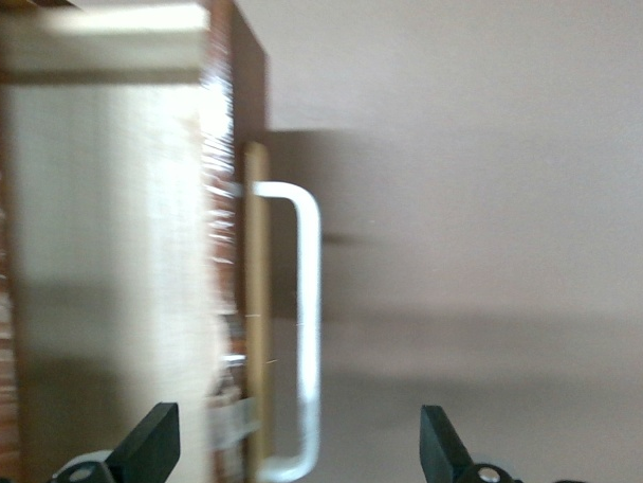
fingertip-to-white handle near <294, 471> lateral offset: Left: 0.8 cm
end effector approach distance the white handle near <294, 471>: 5.9 cm
Vertical direction from the gripper's centerline to the white handle near <294, 471> in wrist view: Down
